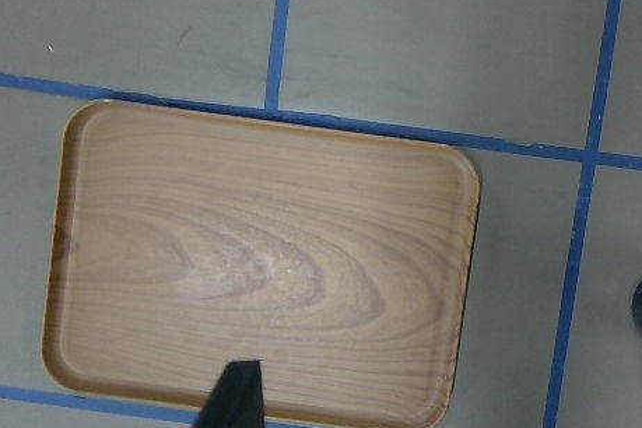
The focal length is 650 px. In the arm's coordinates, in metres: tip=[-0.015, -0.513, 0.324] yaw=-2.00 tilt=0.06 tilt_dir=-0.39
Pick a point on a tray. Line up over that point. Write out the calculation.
Tray: at (220, 238)
Where the gripper would land: (423, 197)
Gap right in the image ≈ -0.153 m
Gap up in the image ≈ -0.031 m
Image right, in the arm's axes = (cos(yaw), sin(yaw)) = (cos(-2.00), sin(-2.00)) = (-0.416, -0.909)
Image up, in the arm's axes = (-sin(yaw), cos(yaw)) = (0.909, -0.416)
Move = gap right × image right + gap up × image up = -0.153 × (-0.416, -0.909) + (-0.031) × (0.909, -0.416) = (0.035, 0.152) m
Target = tip + move = (-0.015, -0.513) + (0.035, 0.152) = (0.020, -0.361) m
Length of the move = √(0.035² + 0.152²) = 0.156 m
Already lined up (within 0.02 m)? 0.156 ≥ 0.02, so no
